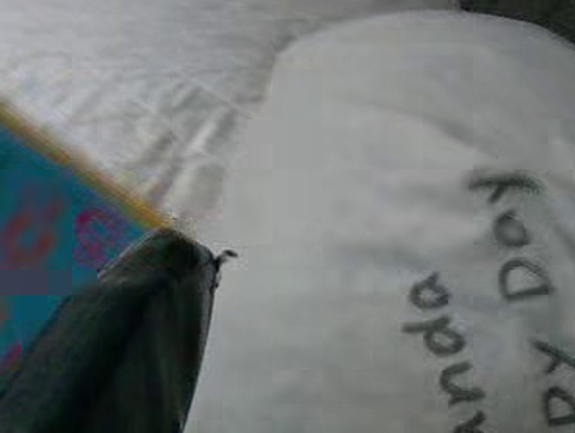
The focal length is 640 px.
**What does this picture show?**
It shows a white cloth with dark handwritten-style lettering, next to a blue patterned item with a yellow edge and a dark object in the foreground.

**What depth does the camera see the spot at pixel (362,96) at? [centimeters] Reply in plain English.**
That's 38.8 cm.

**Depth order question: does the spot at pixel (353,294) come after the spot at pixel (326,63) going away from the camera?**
no

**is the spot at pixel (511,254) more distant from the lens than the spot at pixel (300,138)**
no

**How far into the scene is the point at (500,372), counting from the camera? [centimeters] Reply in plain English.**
23.1 cm, roughly.

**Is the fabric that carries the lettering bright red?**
No, it is white or pale grey.

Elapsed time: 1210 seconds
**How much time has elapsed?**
1210 seconds

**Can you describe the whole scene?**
White, wrinkled fabric fills most of the view, and a rounded white piece on the right carries dark lettering turned on its side. On the left is a blue item with pink and orange markings and a yellow edge. A dark, tapered object reaches up from the bottom left.

